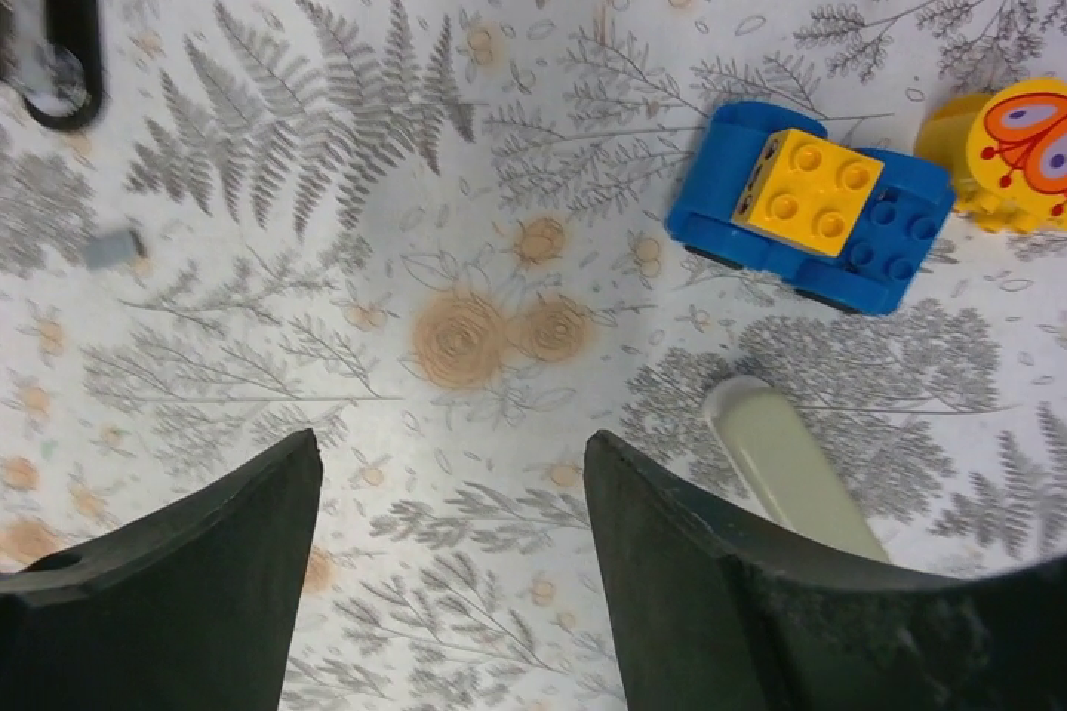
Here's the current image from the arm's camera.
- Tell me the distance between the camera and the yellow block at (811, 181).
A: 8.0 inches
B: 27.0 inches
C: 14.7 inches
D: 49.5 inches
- A: 8.0 inches
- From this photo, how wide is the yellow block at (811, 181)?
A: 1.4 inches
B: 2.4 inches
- A: 1.4 inches
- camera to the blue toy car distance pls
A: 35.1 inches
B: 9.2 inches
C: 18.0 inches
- B: 9.2 inches
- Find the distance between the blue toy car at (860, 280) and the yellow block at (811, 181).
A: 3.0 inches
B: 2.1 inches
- B: 2.1 inches
